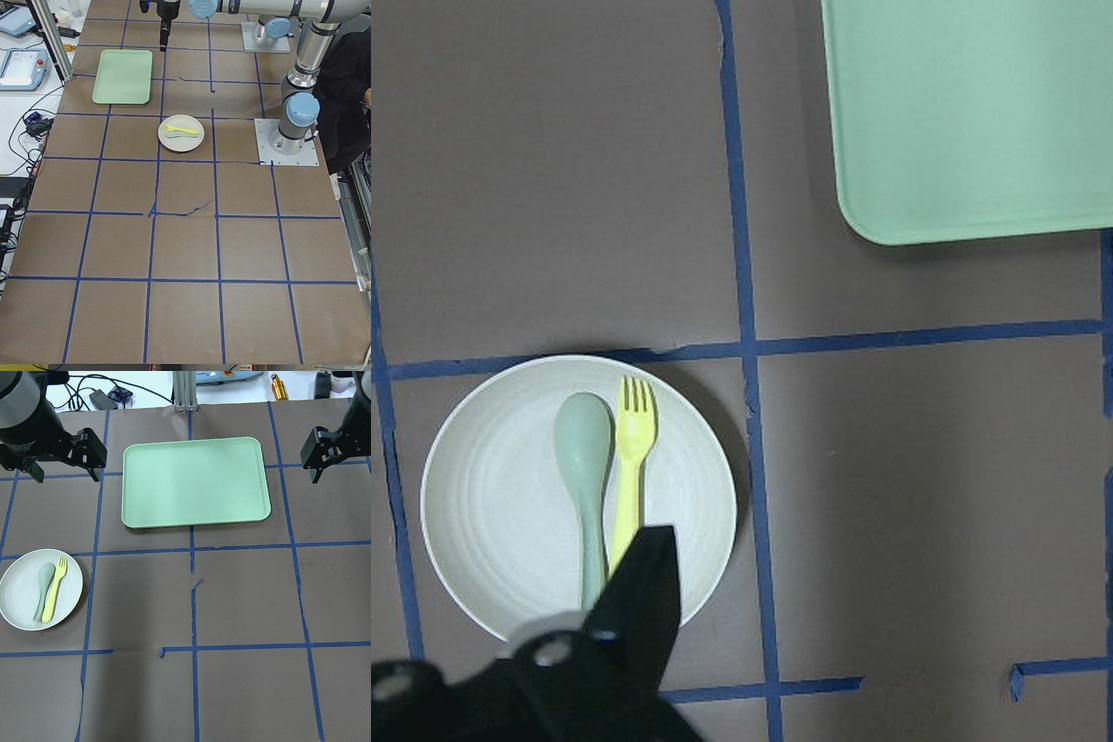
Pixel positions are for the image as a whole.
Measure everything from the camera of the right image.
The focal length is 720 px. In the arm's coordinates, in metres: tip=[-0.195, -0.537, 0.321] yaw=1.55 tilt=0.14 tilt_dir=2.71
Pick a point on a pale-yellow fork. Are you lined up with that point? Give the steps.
Pale-yellow fork: pixel (626, 478)
Going straight down, the gripper lands at: (843, 387)
Error right in the picture ≈ -0.144 m
Error up in the picture ≈ -0.057 m
Picture right, in the arm's axes = (cos(yaw), sin(yaw)) = (cos(1.55), sin(1.55)) = (0.021, 1.000)
Picture up, in the arm's axes = (-sin(yaw), cos(yaw)) = (-1.000, 0.021)
Move = error right * picture right + error up * picture up = -0.144 * (0.021, 1.000) + (-0.057) * (-1.000, 0.021) = (0.054, -0.145) m
New position = tip + move = (-0.195, -0.537) + (0.054, -0.145) = (-0.141, -0.682) m
Length of the move = sqrt(0.054^2 + (-0.145)^2) = 0.155 m
Lined up (within 0.02 m)? 0.155 >= 0.02, so no
